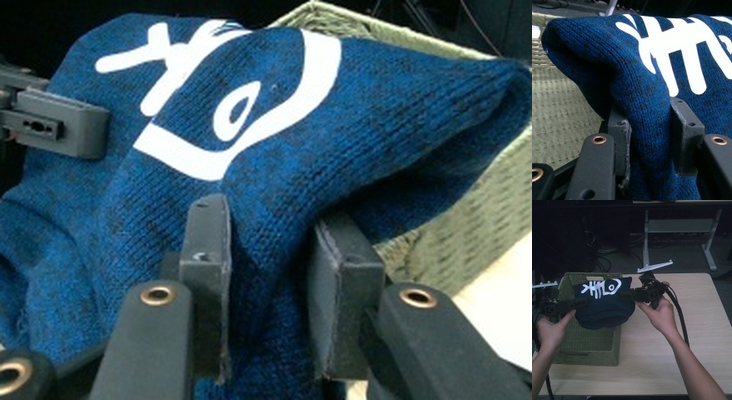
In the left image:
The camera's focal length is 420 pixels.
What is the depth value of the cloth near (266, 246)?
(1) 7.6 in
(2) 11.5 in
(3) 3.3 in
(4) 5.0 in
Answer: (3) 3.3 in
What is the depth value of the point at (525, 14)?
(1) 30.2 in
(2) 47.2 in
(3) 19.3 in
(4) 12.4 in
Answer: (2) 47.2 in
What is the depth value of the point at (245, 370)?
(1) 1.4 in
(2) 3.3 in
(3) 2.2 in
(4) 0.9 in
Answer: (2) 3.3 in
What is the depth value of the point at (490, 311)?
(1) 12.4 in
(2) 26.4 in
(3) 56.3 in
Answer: (1) 12.4 in
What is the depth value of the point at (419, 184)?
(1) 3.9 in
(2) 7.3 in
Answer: (1) 3.9 in
